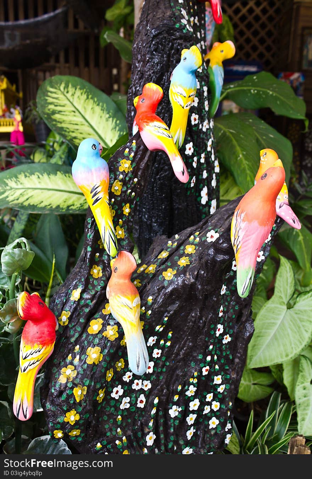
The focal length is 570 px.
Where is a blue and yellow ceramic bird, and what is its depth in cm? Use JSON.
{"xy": [95, 189], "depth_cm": 77.5}
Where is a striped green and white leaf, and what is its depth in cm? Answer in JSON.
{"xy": [80, 110], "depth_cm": 128.6}
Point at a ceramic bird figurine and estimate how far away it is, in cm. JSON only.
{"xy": [254, 224], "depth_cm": 71.6}
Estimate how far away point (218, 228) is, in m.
0.82
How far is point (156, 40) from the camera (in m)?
0.97
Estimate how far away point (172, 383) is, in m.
0.90
